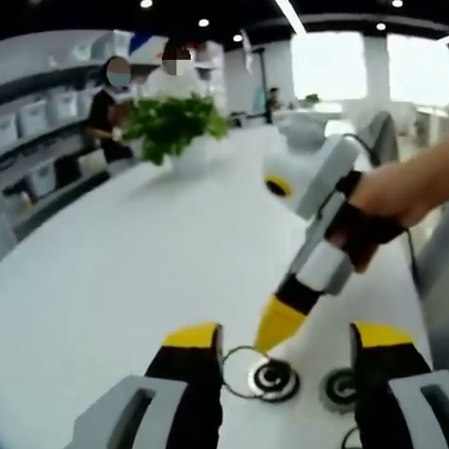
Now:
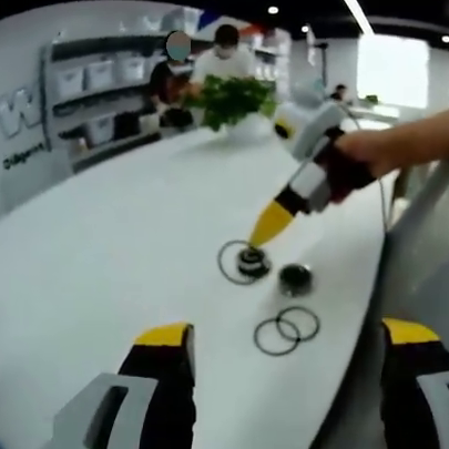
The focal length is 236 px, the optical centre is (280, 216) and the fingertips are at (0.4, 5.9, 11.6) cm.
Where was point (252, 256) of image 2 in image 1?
[274, 378]
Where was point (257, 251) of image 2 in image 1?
[278, 367]
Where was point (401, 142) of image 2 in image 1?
[434, 175]
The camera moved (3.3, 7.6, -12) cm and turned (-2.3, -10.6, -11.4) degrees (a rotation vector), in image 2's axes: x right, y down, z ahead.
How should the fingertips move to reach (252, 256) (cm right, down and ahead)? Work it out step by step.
Match in image 1: (274, 378)
Lens distortion: too large to triangulate
Depth ≈ 29.0 cm
Right of the camera = (x - centre x) * depth / focal length = (252 - 280) * 29.0 / 236 = -3.4 cm
Down from the camera = (y - centre y) * depth / focal length = (256 - 216) * 29.0 / 236 = 4.9 cm
From the fingertips = (right, down, depth) - fingertips = (-3.4, 4.9, 29.0) - (0.4, 5.9, 11.6) = (-3.8, -1.0, 17.4) cm
Between the fingers? no
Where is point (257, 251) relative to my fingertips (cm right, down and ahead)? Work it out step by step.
Match in image 1: (278, 367)
Lens distortion: too large to triangulate
Depth ≈ 29.7 cm
Right of the camera = (x - centre x) * depth / focal length = (257 - 280) * 29.7 / 236 = -2.9 cm
Down from the camera = (y - centre y) * depth / focal length = (251 - 216) * 29.7 / 236 = 4.4 cm
From the fingertips = (right, down, depth) - fingertips = (-2.9, 4.4, 29.7) - (0.4, 5.9, 11.6) = (-3.3, -1.5, 18.1) cm
Between the fingers? no
